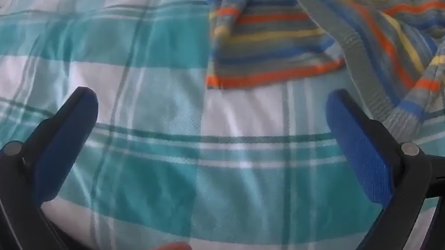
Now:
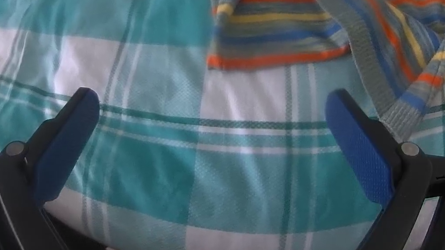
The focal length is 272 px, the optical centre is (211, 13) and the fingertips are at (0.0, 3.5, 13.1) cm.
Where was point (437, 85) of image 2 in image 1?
[435, 90]
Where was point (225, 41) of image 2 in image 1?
[223, 61]
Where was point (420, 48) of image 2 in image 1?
[417, 55]
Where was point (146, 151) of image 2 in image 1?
[150, 168]
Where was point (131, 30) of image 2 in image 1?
[135, 55]
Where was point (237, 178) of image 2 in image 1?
[238, 191]
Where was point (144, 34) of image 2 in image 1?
[147, 59]
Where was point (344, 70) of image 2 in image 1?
[339, 82]
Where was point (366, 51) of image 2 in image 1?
[361, 62]
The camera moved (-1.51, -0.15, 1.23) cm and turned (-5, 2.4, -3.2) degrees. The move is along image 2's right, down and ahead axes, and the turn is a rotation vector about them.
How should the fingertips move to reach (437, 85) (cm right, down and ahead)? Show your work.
Match in image 1: (435, 90)
Lens distortion: too large to triangulate
Estimated depth: about 17.4 cm
Right of the camera: about 20.2 cm
Down from the camera: about 6.5 cm
From the fingertips = (right, down, depth) - fingertips = (20.2, 6.5, 17.4) - (0.0, 3.5, 13.1) = (20.2, 3.0, 4.3) cm
Between the fingers? no
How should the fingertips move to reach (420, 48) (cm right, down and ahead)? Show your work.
Match in image 1: (417, 55)
Lens distortion: too large to triangulate
Estimated depth: about 21.5 cm
Right of the camera: about 21.3 cm
Down from the camera: about 3.6 cm
From the fingertips = (right, down, depth) - fingertips = (21.3, 3.6, 21.5) - (0.0, 3.5, 13.1) = (21.3, 0.1, 8.4) cm
Between the fingers? no
